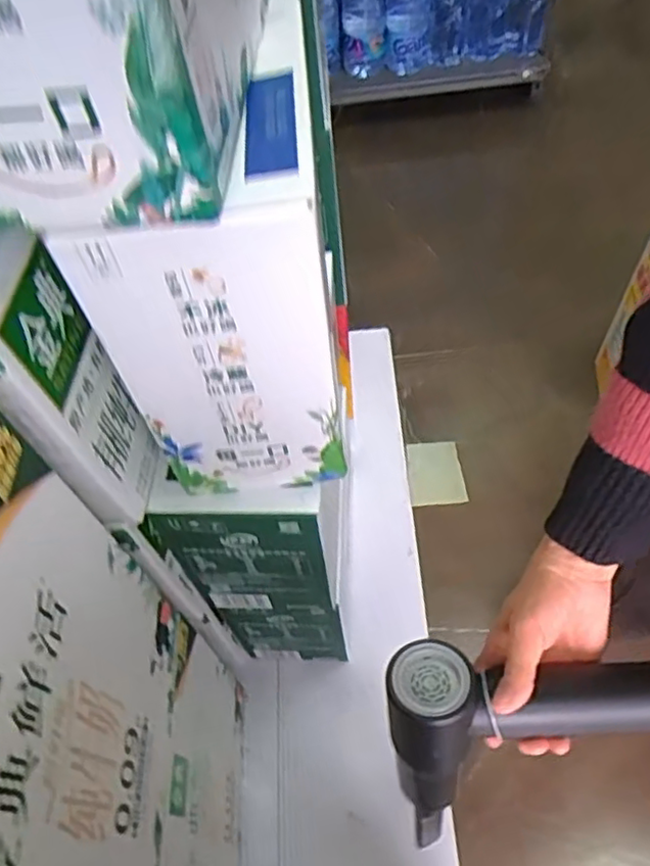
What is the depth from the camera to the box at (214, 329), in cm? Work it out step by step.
Edge pixels: (181, 224), (228, 491)
Real span parallel to the image plane: about 17.0 cm
Span in the image = sqrt((228 - 181)^2 + (491 - 224)^2) = 271 px
Focal length: about 640 px
Distance from the camera = focal length * real span / span in the image = 640 * 17.0 / 271 = 40.1 cm
